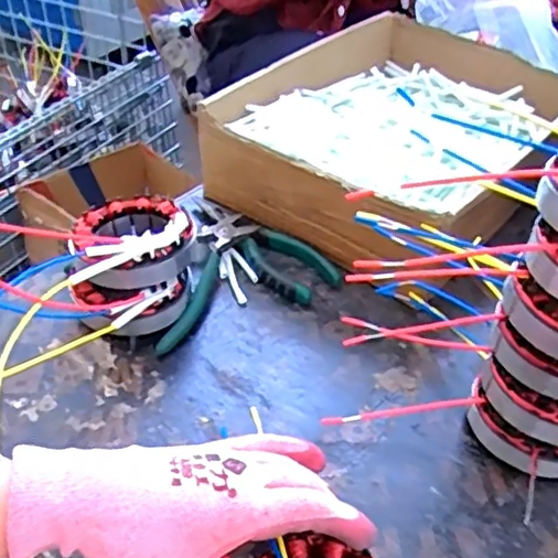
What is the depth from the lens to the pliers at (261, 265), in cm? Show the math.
Edges: (227, 245), (340, 288)
Physical size across the line of sight ≈ 10.0 cm
Size in pixels = √((340 - 227)² + (288 - 245)²) = 121 px
Focal length ≈ 670 px
Distance from the camera = focal length · physical size / size in pixels = 670 · 10.0 / 121 = 55.4 cm
